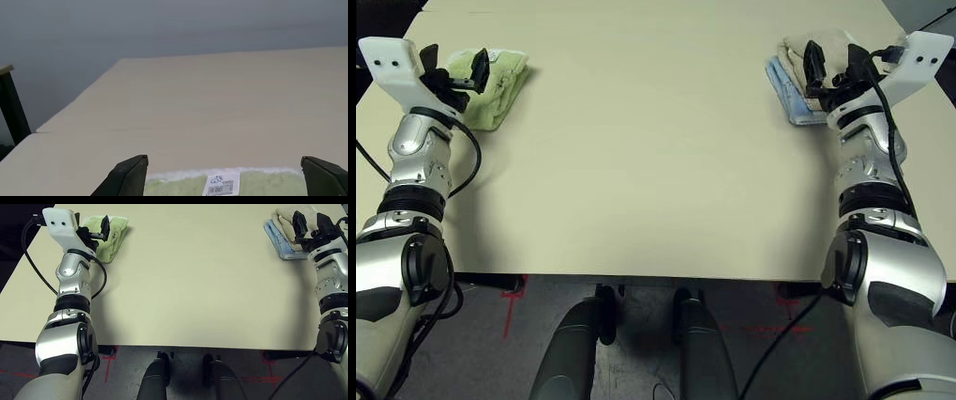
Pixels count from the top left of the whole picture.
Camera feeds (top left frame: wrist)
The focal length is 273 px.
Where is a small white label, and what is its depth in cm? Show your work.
Location: (221, 186)
Edge pixels: (204, 187), (239, 183)
Size in pixels = sqrt((239 - 204)^2 + (187 - 183)^2) = 35 px
True size ≈ 2.5 cm
Depth = focal length * true size / size in pixels = 273 * 2.5 / 35 = 19.5 cm
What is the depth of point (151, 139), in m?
0.38
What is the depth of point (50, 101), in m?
1.18
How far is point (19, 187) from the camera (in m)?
0.30
